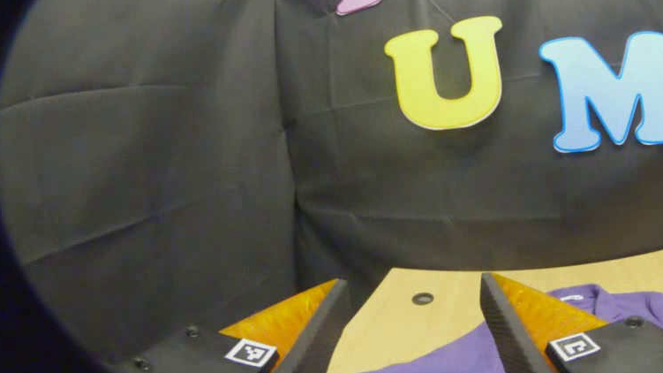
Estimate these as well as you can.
Now find how far the surface at [429, 76] is from the surface at [243, 13]. I need it in cm. Round it.

about 90 centimetres

Now find how far the surface at [174, 153] is from the surface at [237, 1]. I need it in cm. Round it.

about 79 centimetres

Now find how far the surface at [518, 138] is from the surface at [195, 98]. I need it in cm. Round it.

about 102 centimetres

Give me the range from the camera to the surface at [237, 1]. I need it in cm. Round it.

about 96 centimetres

